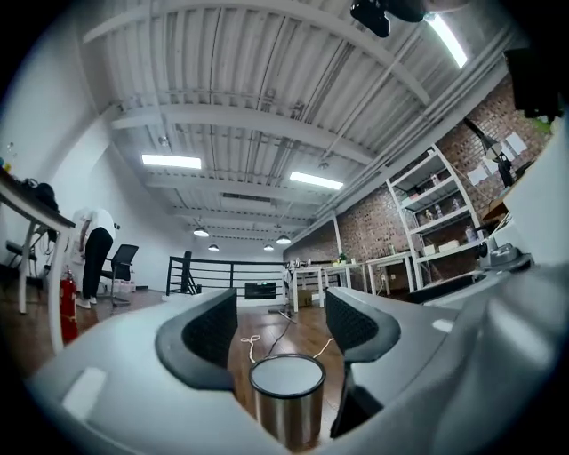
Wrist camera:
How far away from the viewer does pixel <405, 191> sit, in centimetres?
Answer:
196.0 cm
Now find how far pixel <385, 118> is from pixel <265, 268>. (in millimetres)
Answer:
7569 mm
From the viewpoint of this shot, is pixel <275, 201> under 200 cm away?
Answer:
no
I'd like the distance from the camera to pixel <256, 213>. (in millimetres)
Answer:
5061 mm
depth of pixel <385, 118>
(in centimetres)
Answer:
166.3 cm
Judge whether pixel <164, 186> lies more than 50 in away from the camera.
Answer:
yes
